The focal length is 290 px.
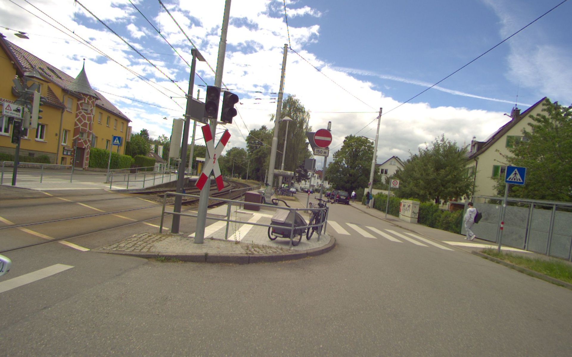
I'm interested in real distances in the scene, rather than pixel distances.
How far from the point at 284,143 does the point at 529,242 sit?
34793mm

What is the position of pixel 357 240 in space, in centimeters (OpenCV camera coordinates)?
(245, 180, 1019)

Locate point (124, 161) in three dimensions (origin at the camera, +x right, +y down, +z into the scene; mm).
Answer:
(-24071, -3633, 43449)

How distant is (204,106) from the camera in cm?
740

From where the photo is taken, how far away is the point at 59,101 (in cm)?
2893

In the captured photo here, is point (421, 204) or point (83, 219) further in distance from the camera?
point (421, 204)

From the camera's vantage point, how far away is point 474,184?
25.9m

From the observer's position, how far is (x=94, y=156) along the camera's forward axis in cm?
3527

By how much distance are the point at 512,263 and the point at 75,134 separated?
1519 inches

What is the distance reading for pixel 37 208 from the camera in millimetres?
8004

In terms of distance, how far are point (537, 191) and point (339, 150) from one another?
4776cm

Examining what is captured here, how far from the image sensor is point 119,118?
152ft

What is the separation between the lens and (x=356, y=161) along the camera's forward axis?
58.7 metres

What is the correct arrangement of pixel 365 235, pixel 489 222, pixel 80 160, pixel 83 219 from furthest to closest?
pixel 80 160 > pixel 489 222 > pixel 365 235 > pixel 83 219

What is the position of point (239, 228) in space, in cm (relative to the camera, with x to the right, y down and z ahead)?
(-137, 117, 847)

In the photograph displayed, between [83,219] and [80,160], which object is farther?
[80,160]

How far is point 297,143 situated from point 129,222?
3957cm

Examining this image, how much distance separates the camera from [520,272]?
28.6 ft

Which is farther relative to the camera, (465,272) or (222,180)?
(465,272)

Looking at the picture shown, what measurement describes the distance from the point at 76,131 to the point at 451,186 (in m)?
38.3

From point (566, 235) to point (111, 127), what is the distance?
50.3m

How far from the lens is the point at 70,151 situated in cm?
3162

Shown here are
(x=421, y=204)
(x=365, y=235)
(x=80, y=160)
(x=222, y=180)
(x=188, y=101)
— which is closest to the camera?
(x=222, y=180)
